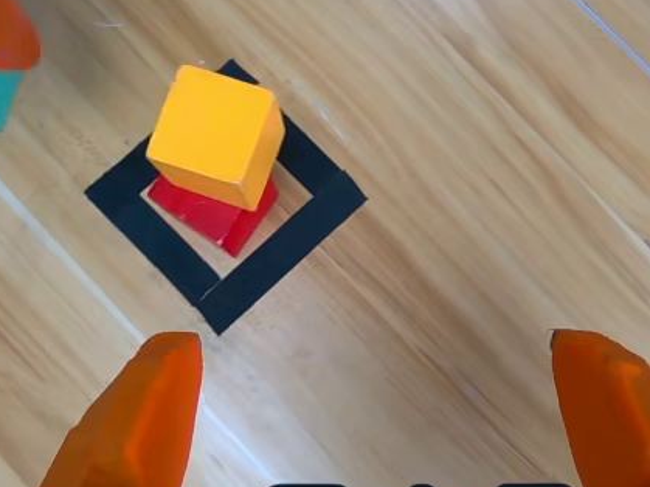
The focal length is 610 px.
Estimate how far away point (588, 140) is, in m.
0.313
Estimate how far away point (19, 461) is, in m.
0.299
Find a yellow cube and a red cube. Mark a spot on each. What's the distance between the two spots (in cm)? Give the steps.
Yellow cube: pixel (214, 126), depth ≈ 22.9 cm
Red cube: pixel (205, 214), depth ≈ 26.8 cm
Offset across the image ≈ 3.0 cm
Depth offset = 26.8 - 22.9 = 3.9 cm
Straight-line distance = sqrt(offset across the image^2 + depth offset^2) = sqrt(3.0^2 + 3.9^2) = 4.9 cm
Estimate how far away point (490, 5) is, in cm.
31.8
